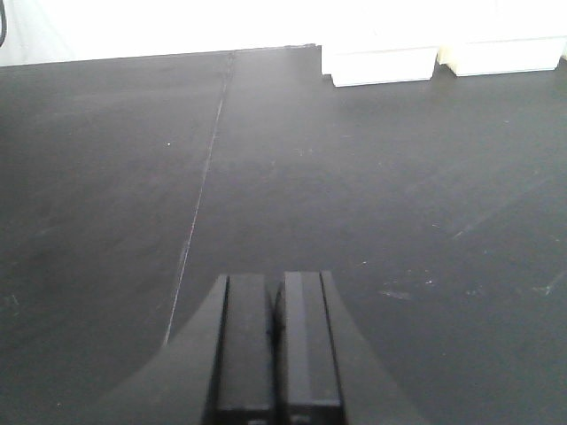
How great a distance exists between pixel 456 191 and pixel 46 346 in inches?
13.11

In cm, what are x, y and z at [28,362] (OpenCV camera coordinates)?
(-15.1, 10.5, 27.0)

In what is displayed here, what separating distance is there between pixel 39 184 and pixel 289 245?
27.0 centimetres

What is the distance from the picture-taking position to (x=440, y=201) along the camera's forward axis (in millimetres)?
370

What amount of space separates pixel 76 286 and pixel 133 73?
0.46 m

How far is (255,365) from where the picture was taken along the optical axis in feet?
0.27

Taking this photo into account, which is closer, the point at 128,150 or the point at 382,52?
the point at 128,150

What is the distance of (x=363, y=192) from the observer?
1.274 feet

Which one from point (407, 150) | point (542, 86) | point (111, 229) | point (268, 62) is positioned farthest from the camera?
point (268, 62)

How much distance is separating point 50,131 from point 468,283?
49.3 centimetres

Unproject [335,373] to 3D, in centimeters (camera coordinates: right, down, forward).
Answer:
(1.1, 3.1, 7.6)

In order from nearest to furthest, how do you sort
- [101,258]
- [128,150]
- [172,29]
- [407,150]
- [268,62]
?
[101,258]
[407,150]
[128,150]
[268,62]
[172,29]

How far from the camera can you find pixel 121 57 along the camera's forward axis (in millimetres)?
769

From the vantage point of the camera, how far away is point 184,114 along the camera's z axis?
1.817 feet

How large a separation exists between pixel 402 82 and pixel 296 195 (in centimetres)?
28.5

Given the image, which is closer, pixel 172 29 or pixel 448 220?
pixel 448 220

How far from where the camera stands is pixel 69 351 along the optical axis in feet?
0.90

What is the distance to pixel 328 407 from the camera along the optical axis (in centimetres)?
6.8

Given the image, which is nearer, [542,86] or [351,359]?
[351,359]

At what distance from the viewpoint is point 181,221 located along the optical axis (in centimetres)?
37.4

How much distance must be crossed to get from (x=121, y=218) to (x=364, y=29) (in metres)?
0.53

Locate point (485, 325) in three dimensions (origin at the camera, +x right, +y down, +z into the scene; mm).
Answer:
(129, 82, 269)

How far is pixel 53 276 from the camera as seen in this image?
33.0 centimetres
